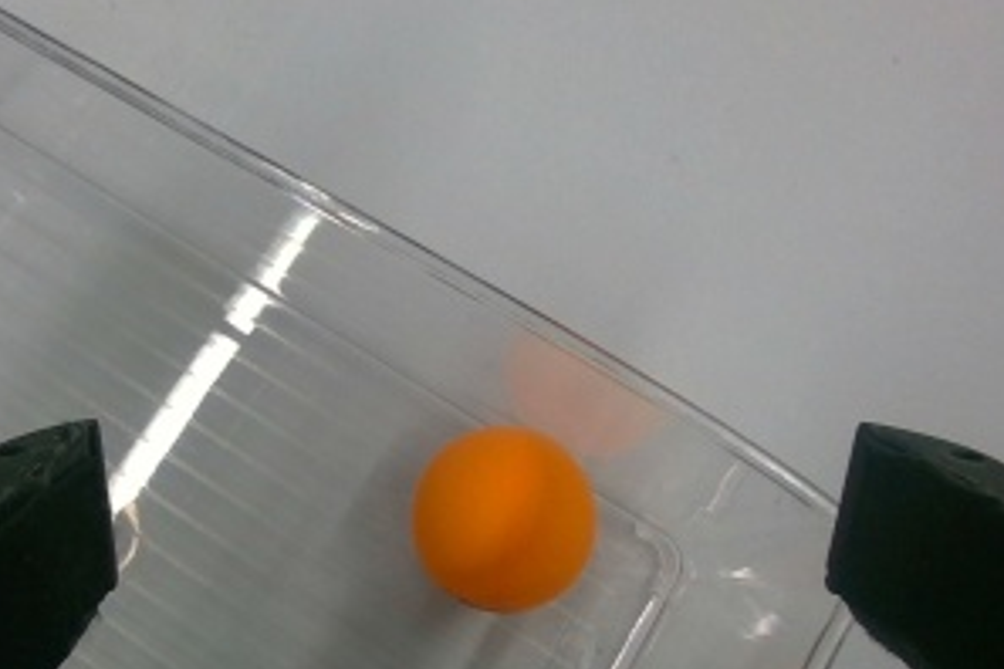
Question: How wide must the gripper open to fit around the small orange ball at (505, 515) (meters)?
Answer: Just about 0.039 m.

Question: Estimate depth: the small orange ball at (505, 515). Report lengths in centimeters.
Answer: Close to 14.9 cm.

